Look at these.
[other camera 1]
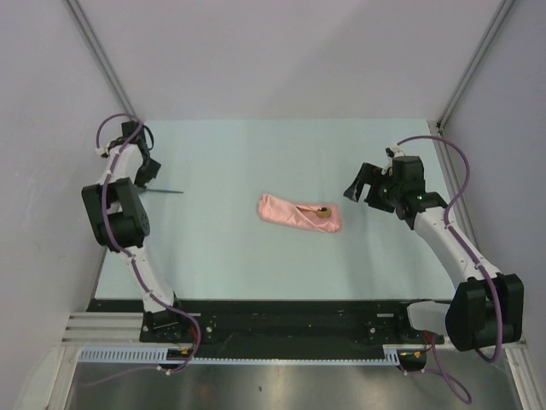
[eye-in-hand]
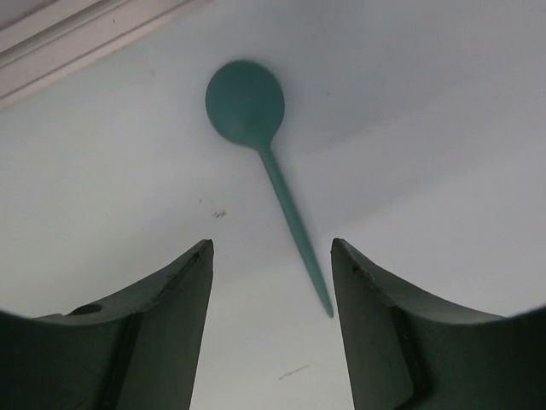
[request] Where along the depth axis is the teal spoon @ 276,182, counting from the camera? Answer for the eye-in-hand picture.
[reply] Roughly 19.6 cm from the viewpoint.
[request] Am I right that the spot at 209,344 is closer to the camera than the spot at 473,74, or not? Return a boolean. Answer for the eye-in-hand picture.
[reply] False
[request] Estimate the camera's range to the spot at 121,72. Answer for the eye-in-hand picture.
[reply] About 17.3 cm from the camera.
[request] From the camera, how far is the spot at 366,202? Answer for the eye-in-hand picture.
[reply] About 21.0 cm.
